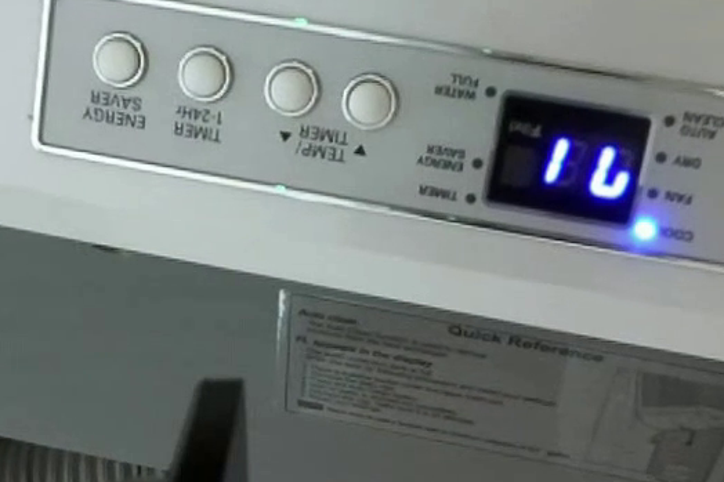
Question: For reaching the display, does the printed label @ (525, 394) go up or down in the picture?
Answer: up

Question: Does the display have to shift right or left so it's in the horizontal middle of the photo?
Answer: left

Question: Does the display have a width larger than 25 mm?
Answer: yes

